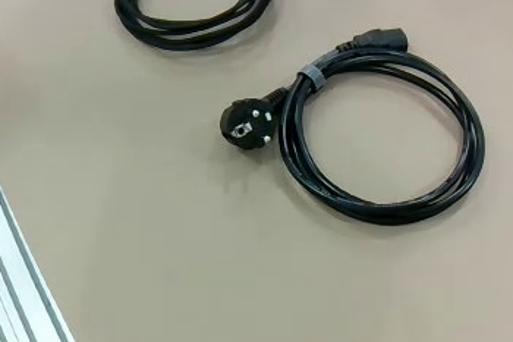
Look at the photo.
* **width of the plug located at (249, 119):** 4.3 centimetres.
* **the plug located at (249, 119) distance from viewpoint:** 37.6 centimetres.
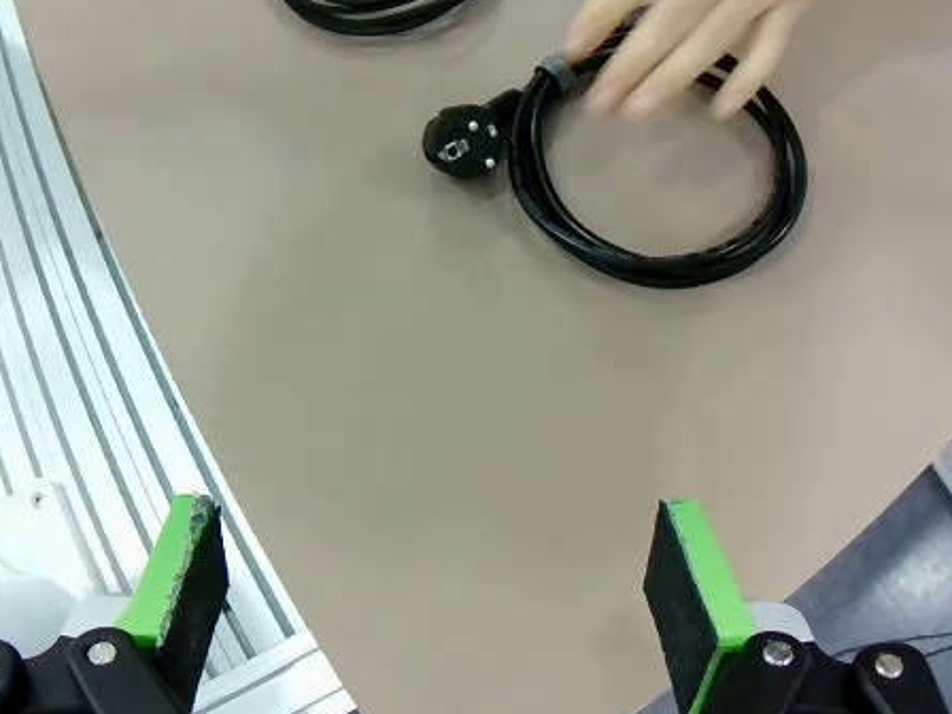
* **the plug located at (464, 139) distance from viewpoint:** 37.6 centimetres.
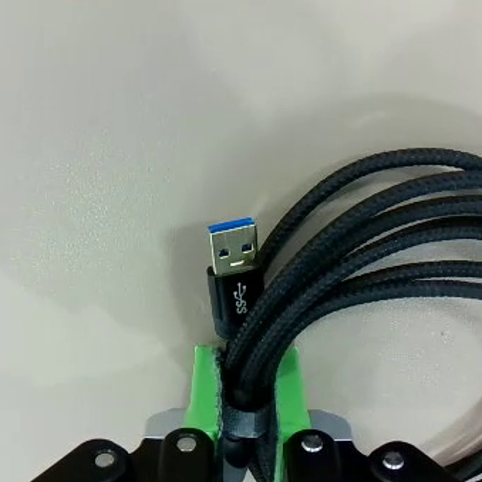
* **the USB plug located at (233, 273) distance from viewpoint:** 13.3 centimetres.
